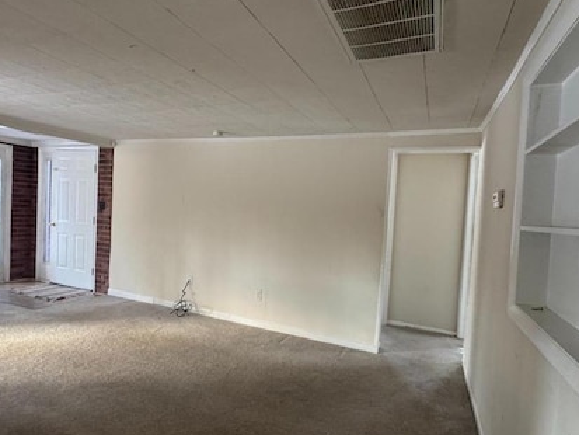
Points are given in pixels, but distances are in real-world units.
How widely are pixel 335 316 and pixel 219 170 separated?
232 cm

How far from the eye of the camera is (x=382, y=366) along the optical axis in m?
3.68

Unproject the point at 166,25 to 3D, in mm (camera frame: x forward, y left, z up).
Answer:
(1914, 618, 945)

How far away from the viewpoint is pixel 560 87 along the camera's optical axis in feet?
6.15

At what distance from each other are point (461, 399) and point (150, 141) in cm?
476

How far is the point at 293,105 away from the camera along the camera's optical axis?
128 inches

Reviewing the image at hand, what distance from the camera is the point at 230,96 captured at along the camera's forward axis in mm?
3056

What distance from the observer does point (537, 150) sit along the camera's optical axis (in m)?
1.85

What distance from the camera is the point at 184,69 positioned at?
2504 millimetres

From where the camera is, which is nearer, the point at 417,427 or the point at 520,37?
the point at 520,37

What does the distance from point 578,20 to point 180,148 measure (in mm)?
4589

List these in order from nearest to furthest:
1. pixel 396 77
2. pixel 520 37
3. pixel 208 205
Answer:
pixel 520 37, pixel 396 77, pixel 208 205

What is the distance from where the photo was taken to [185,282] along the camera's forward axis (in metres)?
5.19

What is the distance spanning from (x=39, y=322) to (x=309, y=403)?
3257 mm

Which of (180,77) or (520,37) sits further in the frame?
(180,77)

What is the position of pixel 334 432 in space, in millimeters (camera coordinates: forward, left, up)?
(2505, -285, -1411)

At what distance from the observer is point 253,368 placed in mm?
3431

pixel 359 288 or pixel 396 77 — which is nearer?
pixel 396 77

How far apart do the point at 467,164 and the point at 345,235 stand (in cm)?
184

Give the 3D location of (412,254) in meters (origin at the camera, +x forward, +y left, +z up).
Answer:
(5.12, -1.59, -0.49)

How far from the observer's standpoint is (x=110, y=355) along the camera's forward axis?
3441mm

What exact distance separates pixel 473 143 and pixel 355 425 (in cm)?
277

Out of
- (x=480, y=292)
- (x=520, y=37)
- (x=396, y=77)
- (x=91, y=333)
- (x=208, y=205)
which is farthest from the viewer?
(x=208, y=205)
